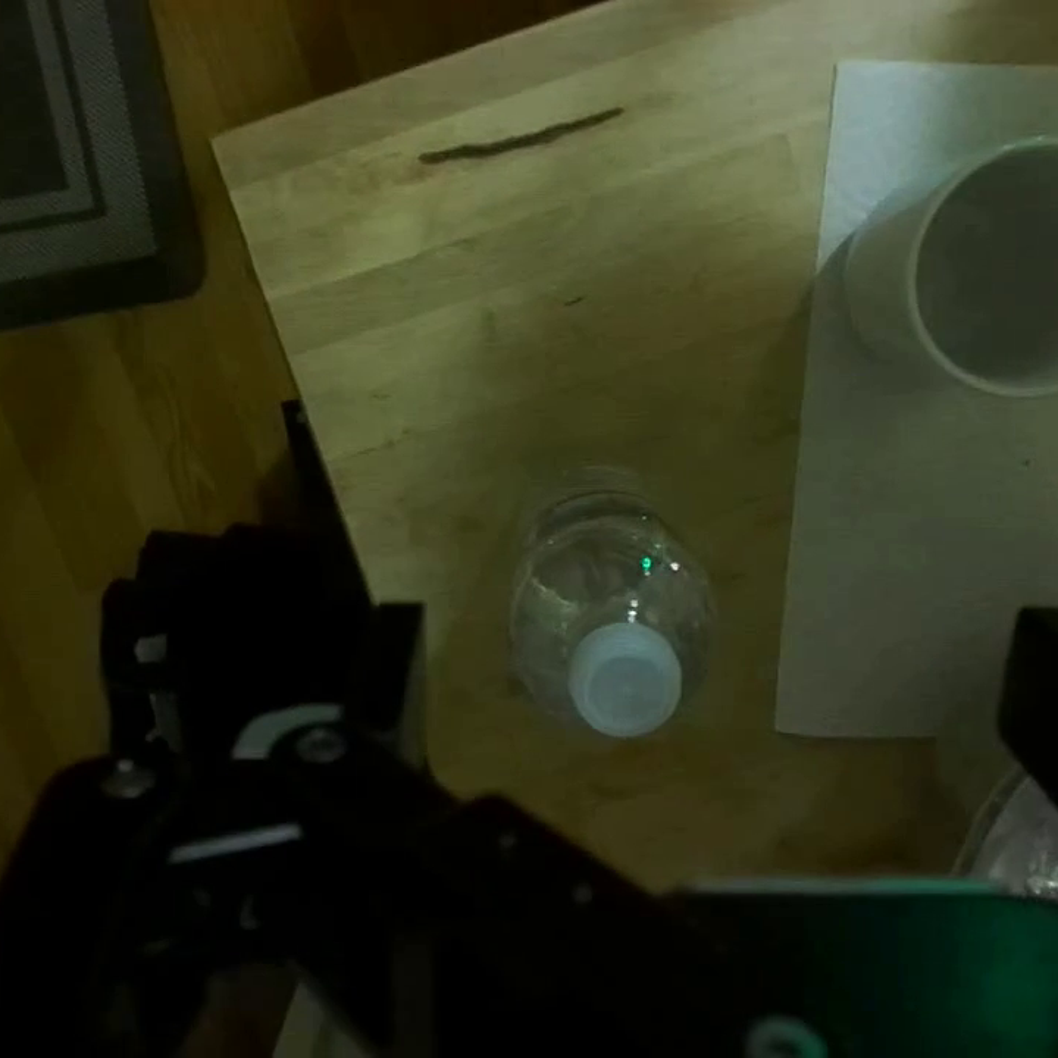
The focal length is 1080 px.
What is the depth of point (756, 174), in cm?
42.8
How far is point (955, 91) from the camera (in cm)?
41.9
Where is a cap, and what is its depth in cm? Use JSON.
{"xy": [625, 666], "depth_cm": 26.6}
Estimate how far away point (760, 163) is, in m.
0.427
